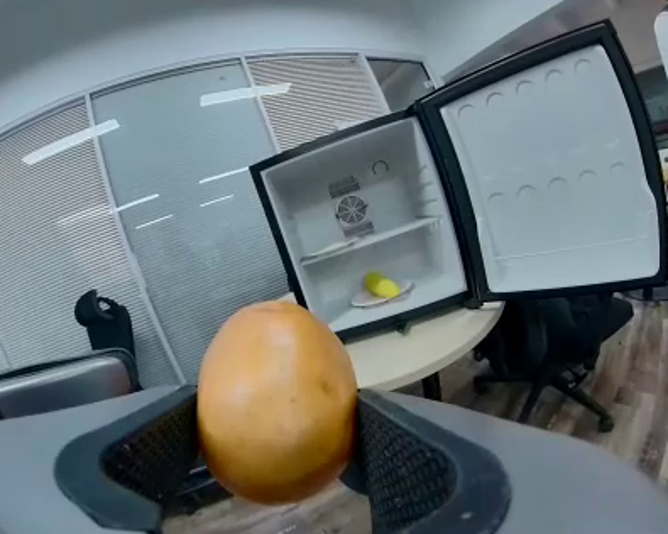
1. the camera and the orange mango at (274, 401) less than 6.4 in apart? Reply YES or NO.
YES
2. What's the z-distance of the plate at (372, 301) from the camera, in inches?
25.9 in
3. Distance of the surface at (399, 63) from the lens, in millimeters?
2289 mm
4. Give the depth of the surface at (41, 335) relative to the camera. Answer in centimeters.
86.7 cm
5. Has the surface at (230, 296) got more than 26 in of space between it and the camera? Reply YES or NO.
YES
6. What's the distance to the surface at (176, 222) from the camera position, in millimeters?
1300 mm
